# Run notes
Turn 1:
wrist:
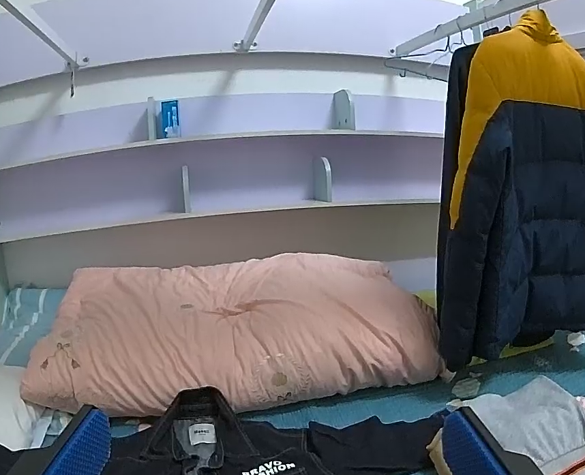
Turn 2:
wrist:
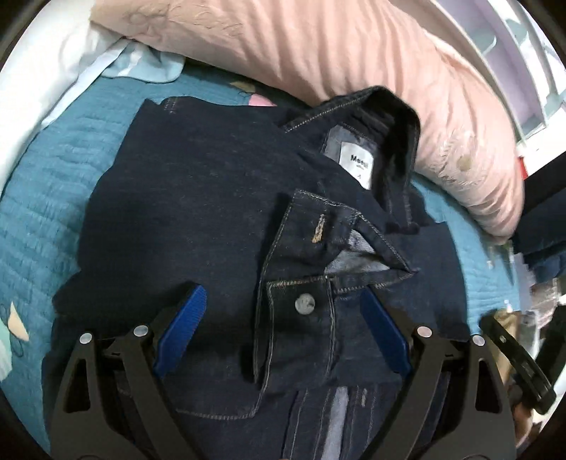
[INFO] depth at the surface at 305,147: 0.2 m
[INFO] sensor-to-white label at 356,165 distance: 0.2 m
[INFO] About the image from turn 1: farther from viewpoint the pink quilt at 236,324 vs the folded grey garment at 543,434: The pink quilt
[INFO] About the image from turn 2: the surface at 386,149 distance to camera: 0.2 m
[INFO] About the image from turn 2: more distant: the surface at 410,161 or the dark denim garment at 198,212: The surface at 410,161
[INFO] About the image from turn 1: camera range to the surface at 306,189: 1.4 m
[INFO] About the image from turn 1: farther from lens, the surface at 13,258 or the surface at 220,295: The surface at 13,258
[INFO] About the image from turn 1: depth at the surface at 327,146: 1.4 m
